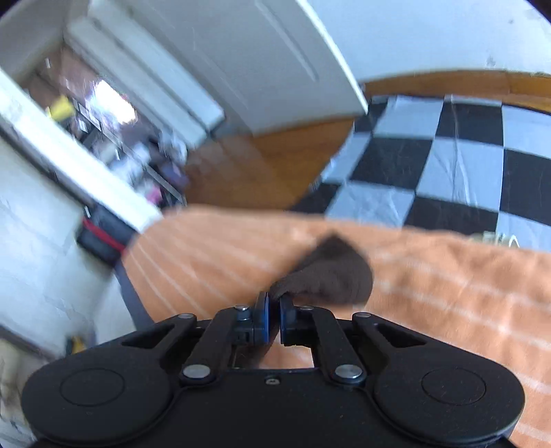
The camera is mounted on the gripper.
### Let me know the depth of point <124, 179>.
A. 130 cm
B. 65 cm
A.

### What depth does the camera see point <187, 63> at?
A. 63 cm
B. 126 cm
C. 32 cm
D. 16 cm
B.

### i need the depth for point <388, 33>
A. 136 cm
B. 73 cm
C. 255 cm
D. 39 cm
B.

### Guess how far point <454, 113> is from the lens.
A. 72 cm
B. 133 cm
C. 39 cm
A.

